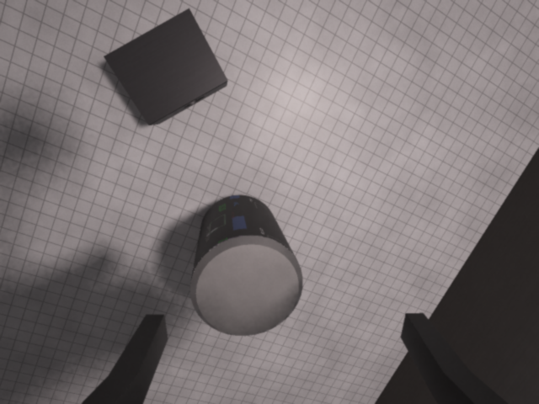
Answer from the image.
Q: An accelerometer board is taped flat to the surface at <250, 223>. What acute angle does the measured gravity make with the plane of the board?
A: about 0°
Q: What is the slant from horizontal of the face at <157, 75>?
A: about 0°
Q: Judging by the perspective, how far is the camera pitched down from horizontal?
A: about 72°
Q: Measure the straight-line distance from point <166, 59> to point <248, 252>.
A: about 148 mm
